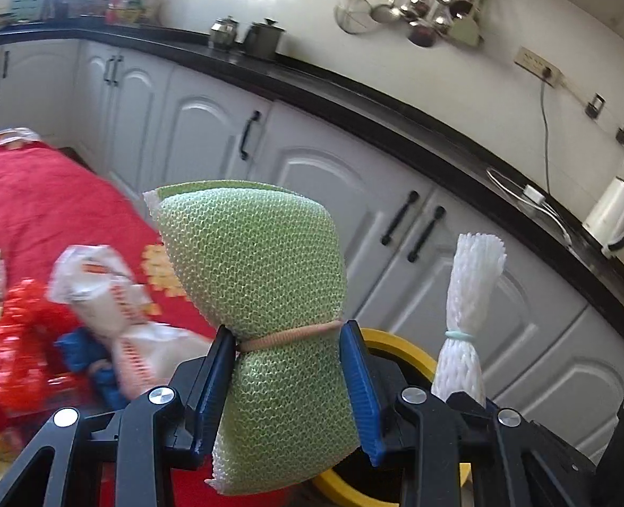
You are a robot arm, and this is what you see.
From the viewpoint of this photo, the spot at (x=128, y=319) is 18.9cm away.
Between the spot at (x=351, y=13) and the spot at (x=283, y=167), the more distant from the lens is the spot at (x=351, y=13).
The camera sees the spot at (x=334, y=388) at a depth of 11.2cm.
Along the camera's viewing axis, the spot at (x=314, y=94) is 60.6cm out.
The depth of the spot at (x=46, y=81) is 97.9cm.
